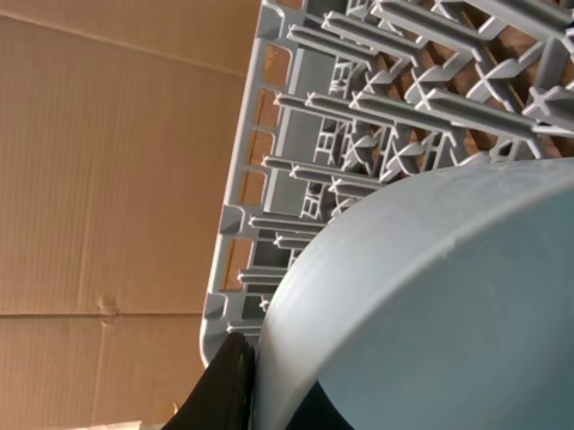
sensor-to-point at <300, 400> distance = 6 cm.
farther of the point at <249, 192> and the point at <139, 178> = The point at <139, 178>.
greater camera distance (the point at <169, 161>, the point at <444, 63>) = The point at <169, 161>.
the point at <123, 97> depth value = 49 cm.
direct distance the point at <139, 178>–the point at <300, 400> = 52 cm.
